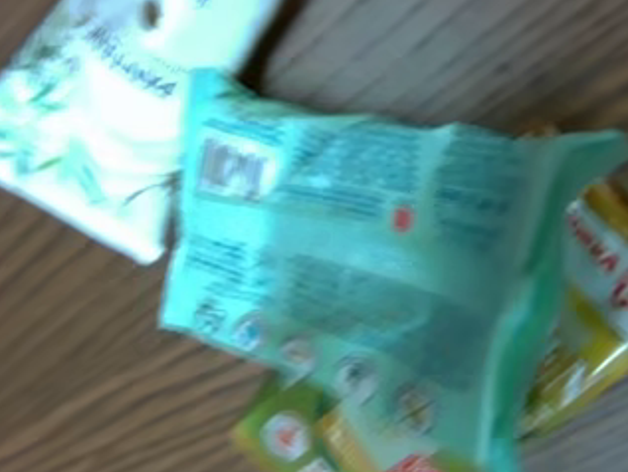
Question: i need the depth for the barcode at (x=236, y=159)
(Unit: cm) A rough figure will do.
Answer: 18

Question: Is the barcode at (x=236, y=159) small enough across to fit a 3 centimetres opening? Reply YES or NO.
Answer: YES

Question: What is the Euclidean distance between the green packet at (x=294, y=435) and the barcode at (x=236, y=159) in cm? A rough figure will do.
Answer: 8

